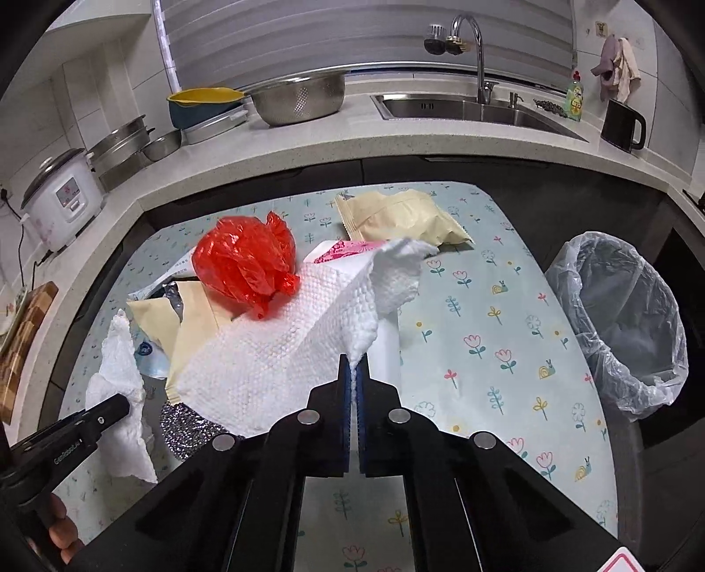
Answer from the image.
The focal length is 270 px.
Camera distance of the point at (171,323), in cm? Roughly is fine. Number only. 18
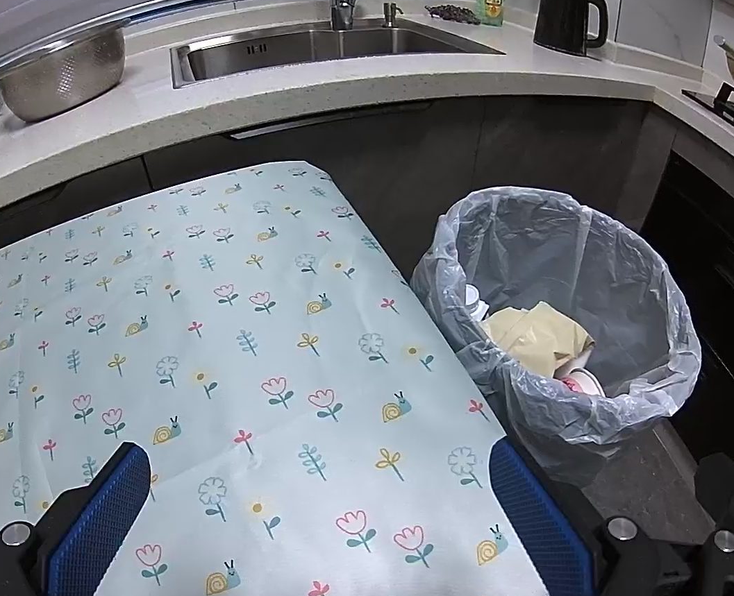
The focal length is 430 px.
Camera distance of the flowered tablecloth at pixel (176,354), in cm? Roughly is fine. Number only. 27
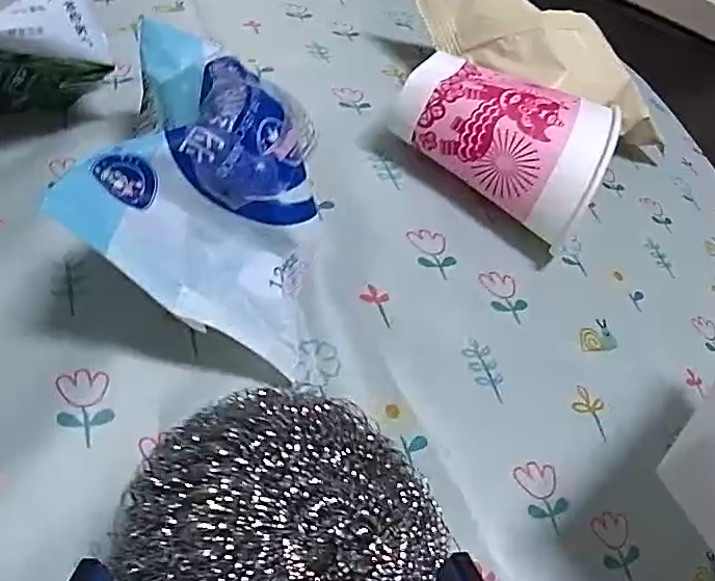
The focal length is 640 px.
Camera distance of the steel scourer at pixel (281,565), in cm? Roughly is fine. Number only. 11
